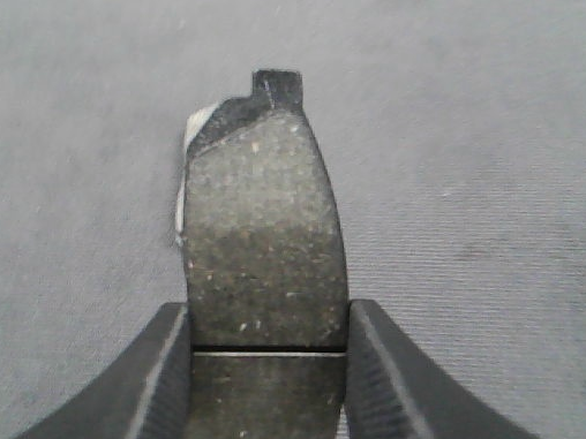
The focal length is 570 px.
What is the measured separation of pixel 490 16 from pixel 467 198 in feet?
0.500

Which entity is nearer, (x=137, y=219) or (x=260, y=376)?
(x=260, y=376)

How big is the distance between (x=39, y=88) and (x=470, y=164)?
0.289 meters

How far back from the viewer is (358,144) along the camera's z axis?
35.3 cm

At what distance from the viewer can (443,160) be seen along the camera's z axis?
345mm

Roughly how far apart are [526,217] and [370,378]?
0.842ft

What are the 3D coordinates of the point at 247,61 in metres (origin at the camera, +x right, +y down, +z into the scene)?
(-0.032, -0.110, 0.391)

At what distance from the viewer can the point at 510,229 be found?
322mm

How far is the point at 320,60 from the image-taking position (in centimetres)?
38.9

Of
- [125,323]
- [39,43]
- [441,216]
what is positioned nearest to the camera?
[125,323]

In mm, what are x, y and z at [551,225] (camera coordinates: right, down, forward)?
(142, 3, 323)

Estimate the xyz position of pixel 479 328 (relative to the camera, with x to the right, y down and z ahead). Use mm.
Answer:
(94, 55, 297)

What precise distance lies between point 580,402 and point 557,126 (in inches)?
6.43

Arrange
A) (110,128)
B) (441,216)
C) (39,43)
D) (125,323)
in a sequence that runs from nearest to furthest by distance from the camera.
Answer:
(125,323)
(441,216)
(110,128)
(39,43)

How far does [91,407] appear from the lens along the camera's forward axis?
7.8 cm

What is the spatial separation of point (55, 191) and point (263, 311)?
271 millimetres

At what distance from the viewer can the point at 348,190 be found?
33.7 centimetres

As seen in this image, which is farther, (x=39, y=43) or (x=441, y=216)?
(x=39, y=43)

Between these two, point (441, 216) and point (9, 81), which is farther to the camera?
point (9, 81)

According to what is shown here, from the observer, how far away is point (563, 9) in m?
0.403

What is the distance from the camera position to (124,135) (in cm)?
36.4

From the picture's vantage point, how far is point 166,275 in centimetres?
31.5

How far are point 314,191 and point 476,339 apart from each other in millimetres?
209
